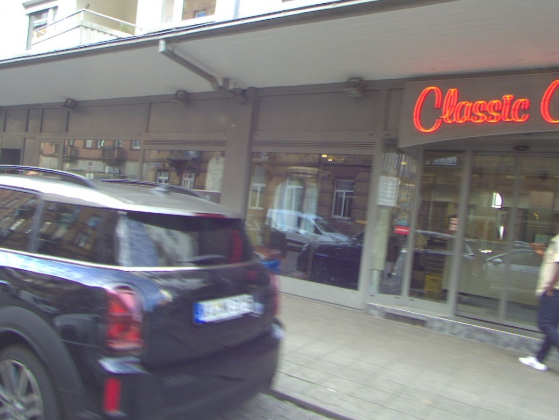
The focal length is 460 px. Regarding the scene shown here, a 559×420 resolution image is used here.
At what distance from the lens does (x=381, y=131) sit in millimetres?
6887

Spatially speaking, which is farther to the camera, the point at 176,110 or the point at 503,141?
the point at 176,110

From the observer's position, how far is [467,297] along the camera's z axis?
9043mm

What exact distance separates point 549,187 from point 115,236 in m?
10.2

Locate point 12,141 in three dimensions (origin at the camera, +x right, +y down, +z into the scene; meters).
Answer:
(-7.35, -1.81, 12.52)

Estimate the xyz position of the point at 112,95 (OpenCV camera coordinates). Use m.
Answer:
(-3.68, -2.41, 10.06)

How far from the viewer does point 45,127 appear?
463 inches

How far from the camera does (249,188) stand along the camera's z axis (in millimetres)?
8141

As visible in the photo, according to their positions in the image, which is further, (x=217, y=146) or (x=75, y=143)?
(x=75, y=143)

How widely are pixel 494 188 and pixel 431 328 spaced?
18.1 ft

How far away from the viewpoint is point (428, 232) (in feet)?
54.7

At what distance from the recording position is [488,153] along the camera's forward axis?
21.8 ft

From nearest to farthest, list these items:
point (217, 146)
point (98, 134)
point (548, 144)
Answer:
point (548, 144) < point (217, 146) < point (98, 134)

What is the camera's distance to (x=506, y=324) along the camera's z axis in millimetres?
6352

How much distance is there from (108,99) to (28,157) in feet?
11.0

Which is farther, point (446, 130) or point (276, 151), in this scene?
point (276, 151)

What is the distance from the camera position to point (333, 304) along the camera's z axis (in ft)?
23.3

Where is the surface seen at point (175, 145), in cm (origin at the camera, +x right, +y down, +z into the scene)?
(-208, -123, 914)

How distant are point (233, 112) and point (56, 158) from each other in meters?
6.89

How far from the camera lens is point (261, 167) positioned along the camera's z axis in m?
8.39

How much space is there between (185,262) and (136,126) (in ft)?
25.9

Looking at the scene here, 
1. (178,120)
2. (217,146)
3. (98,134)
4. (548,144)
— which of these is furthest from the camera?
(98,134)

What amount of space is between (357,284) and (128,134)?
19.5ft
